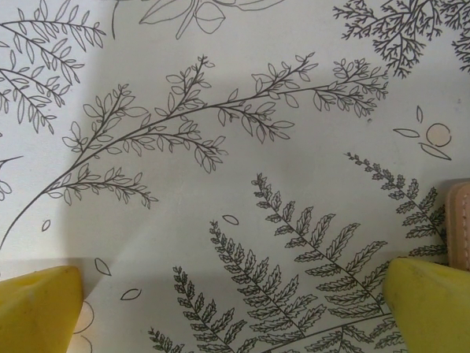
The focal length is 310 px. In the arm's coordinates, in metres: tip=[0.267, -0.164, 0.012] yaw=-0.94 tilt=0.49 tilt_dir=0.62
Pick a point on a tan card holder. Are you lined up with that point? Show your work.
Tan card holder: at (463, 195)
Spot straight below the gripper: (234, 276)
Error right in the picture ~ 0.065 m
Error up in the picture ~ 0.024 m
Picture right, in the arm's axes = (cos(yaw), sin(yaw)) = (cos(-0.94), sin(-0.94)) = (0.590, -0.808)
Picture up, in the arm's axes = (-sin(yaw), cos(yaw)) = (0.808, 0.590)
Move = error right * picture right + error up * picture up = 0.065 * (0.590, -0.808) + 0.024 * (0.808, 0.590) = (0.058, -0.038) m
New position = tip + move = (0.267, -0.164) + (0.058, -0.038) = (0.325, -0.202) m
Length of the move = sqrt(0.058**2 + (-0.038)**2) = 0.069 m
Lined up (within 0.02 m)? 0.069 >= 0.02, so no
